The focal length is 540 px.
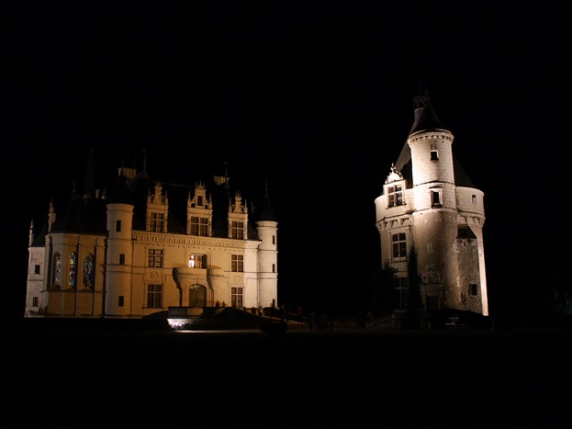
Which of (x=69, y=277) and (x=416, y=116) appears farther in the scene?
(x=416, y=116)

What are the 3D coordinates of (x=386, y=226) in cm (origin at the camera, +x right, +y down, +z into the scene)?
(836, 99, 4530)

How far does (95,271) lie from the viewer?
41116 mm

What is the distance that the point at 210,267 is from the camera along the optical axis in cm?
4493

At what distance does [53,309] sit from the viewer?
128ft

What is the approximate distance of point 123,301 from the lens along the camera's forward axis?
4107cm

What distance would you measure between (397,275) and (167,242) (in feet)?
60.7

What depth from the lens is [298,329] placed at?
34340mm

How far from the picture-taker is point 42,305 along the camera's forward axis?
132 feet

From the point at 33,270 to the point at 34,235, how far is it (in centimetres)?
601

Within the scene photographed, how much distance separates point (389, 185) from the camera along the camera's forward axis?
45427mm

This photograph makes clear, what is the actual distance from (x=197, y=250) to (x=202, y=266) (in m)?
1.44

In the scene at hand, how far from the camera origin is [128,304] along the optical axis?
41422mm

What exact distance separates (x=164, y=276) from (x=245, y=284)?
7530mm

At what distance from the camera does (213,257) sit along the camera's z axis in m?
45.6

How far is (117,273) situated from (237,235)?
11.1 meters

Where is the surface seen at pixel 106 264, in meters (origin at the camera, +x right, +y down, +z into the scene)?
(-13.75, 3.79, 41.29)

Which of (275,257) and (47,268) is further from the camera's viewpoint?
(275,257)

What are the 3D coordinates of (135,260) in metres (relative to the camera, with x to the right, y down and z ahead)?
(-11.77, 3.59, 42.30)

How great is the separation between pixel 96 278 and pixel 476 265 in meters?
28.6
